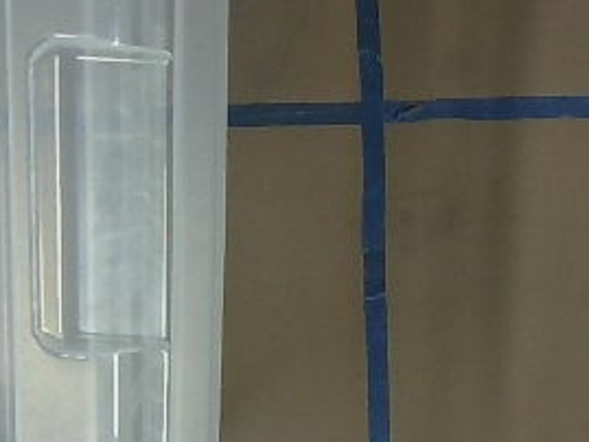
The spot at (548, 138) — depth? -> approximately 45 cm
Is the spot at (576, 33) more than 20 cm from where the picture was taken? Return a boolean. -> true
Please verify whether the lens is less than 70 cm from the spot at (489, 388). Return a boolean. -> true
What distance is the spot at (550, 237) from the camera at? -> approximately 46 cm
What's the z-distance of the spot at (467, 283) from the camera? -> approximately 46 cm
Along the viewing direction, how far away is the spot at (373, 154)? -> approximately 46 cm
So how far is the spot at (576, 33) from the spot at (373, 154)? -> approximately 10 cm
